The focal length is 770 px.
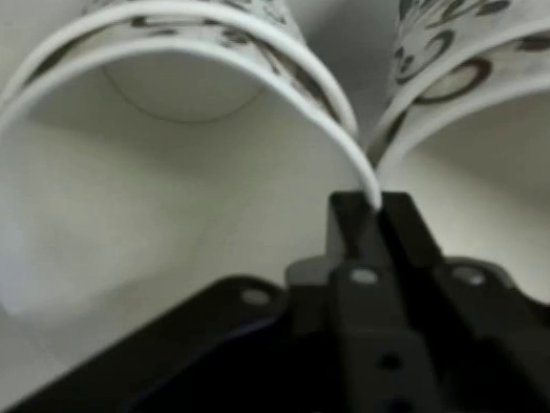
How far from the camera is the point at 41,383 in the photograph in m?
0.414

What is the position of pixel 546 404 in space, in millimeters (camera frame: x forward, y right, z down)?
(92, 31, 23)

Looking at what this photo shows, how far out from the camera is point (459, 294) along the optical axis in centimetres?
12.4

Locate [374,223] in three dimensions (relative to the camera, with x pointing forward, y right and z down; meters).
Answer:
(0.153, 0.019, 0.003)

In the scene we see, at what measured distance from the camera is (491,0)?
0.180 metres

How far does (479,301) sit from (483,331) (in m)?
0.014

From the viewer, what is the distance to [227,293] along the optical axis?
120mm

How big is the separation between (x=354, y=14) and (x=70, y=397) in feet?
0.748

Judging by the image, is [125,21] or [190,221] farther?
[190,221]

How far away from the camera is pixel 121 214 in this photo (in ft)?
0.681

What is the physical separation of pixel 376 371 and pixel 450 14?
0.389 ft

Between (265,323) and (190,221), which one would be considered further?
(190,221)

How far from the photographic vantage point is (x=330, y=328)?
11.0cm

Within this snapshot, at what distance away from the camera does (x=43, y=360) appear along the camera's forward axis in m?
0.404

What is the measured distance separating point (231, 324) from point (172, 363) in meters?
0.013

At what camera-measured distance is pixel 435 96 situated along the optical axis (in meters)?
0.164

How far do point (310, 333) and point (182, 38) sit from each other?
6.1cm

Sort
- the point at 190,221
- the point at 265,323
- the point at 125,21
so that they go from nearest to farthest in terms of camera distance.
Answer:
the point at 265,323
the point at 125,21
the point at 190,221

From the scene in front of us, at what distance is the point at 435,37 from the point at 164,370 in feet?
0.381

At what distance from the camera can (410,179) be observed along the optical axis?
19.0cm

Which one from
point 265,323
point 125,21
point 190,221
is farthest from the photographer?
point 190,221

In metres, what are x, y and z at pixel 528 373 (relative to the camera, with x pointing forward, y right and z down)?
(0.098, 0.031, 0.020)
